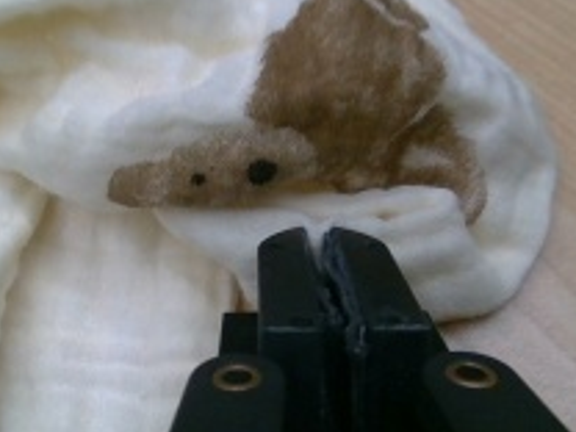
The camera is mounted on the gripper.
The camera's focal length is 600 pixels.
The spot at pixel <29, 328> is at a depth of 0.115m.
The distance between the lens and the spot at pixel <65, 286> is 0.103m.
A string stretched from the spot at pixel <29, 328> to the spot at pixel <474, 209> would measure 0.086m.
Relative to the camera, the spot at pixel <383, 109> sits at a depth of 0.099m.
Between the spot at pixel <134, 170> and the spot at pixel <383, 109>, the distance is 0.042m.
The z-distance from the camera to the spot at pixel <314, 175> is 0.101m.
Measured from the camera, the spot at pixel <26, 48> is 0.105m away.
